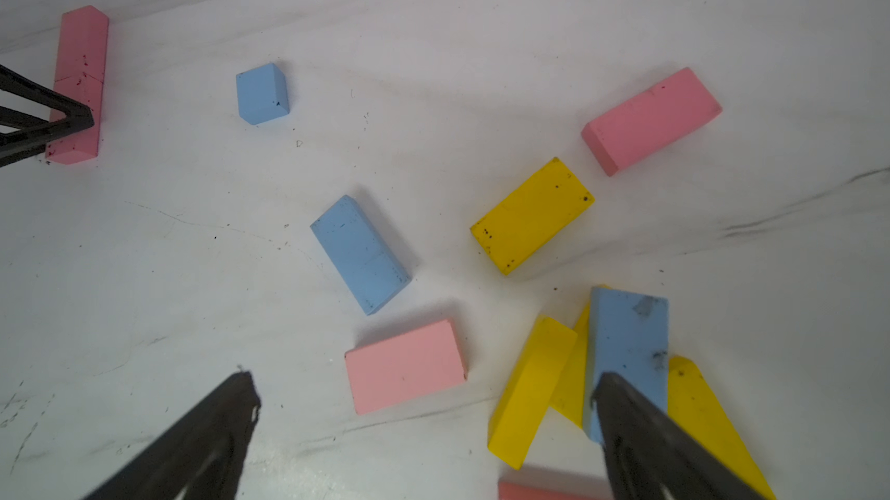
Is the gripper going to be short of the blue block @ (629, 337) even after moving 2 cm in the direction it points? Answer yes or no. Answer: Yes.
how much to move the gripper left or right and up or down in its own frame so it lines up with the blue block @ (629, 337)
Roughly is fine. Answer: Right by 9 cm, then down by 3 cm.
